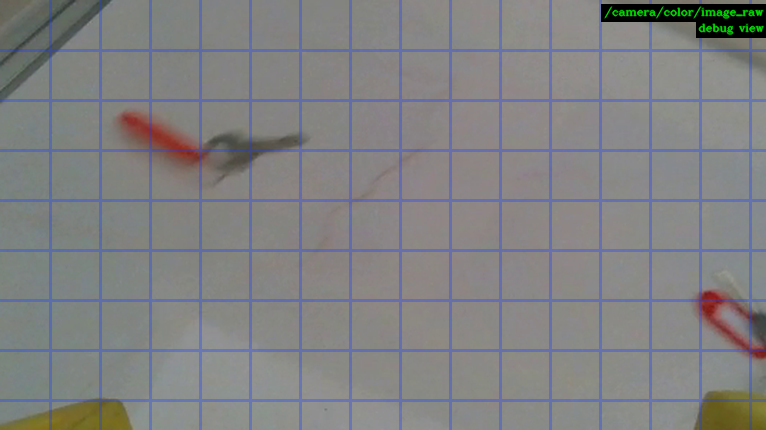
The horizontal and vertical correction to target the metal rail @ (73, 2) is 20.0 cm to the left and 4.2 cm up.
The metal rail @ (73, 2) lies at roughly 33.3 cm from the camera.
